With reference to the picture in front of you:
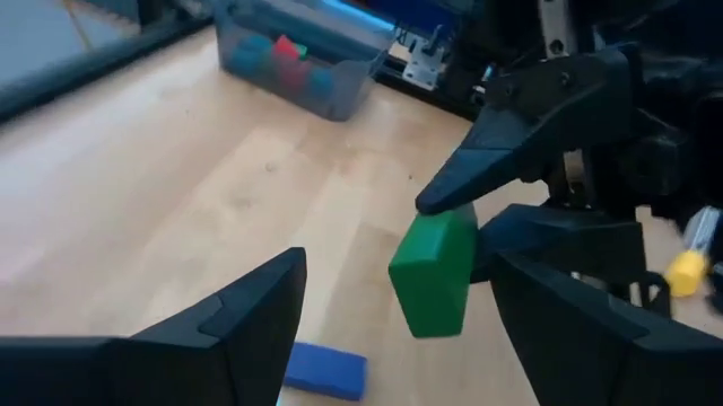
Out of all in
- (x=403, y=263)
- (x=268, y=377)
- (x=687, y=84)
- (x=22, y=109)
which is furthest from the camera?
(x=22, y=109)

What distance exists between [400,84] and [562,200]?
1.372 ft

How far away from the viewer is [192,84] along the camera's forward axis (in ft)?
1.360

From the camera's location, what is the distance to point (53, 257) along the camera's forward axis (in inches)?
9.41

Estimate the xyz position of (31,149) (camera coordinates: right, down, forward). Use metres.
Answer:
(-0.268, -0.046, 0.292)

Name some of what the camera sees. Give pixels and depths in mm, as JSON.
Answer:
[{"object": "green bar", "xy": [433, 274], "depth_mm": 101}]

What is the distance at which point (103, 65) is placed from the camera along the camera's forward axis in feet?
1.215

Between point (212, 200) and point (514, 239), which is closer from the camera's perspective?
point (514, 239)

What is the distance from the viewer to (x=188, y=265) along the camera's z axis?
0.863ft

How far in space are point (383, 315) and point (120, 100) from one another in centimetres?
32.9

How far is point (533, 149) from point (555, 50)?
48mm

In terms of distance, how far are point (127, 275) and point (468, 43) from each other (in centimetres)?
47.4

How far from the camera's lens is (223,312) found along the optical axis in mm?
67

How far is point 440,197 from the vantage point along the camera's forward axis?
127 mm

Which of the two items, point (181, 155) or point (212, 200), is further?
point (181, 155)

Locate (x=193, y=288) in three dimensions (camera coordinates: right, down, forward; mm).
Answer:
(-118, 57, 253)

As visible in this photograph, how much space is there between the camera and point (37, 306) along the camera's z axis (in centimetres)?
21.7

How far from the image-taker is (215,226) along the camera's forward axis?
0.294m
